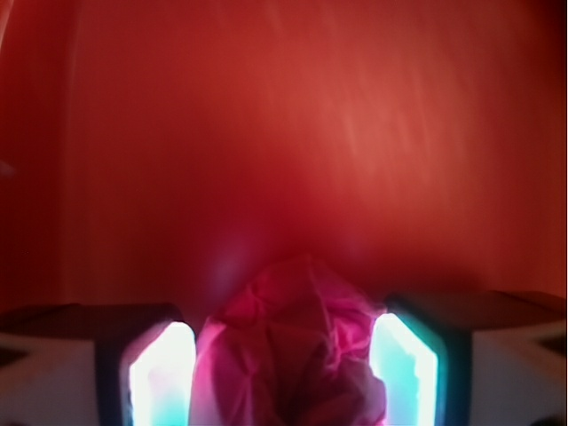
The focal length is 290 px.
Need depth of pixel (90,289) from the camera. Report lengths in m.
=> 0.090
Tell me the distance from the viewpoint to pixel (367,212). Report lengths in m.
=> 0.081
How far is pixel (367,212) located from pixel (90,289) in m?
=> 0.088
